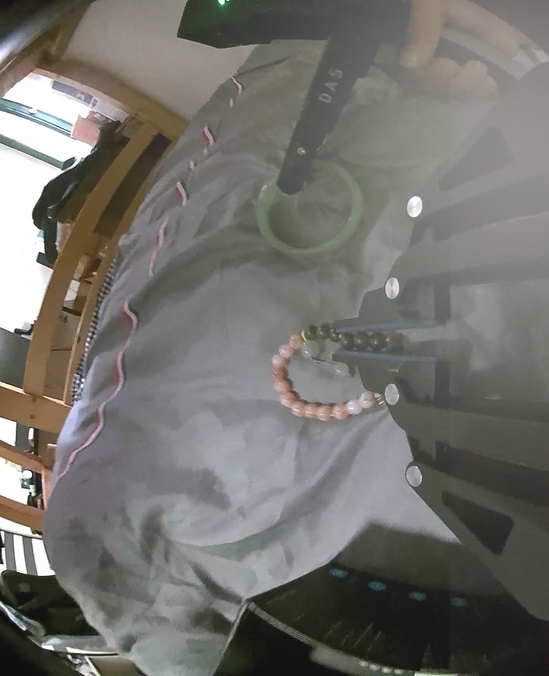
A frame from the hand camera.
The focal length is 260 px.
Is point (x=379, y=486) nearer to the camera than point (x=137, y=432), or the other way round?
point (x=379, y=486)
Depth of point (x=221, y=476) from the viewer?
about 14.7 centimeters
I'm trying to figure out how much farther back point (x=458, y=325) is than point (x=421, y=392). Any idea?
about 3.4 centimeters
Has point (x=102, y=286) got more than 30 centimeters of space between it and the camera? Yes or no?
yes
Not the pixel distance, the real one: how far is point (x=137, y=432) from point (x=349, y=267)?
about 22.4 centimeters
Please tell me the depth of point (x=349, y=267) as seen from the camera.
about 15.0 centimeters
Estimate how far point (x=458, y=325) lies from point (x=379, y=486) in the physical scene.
about 8.3 centimeters
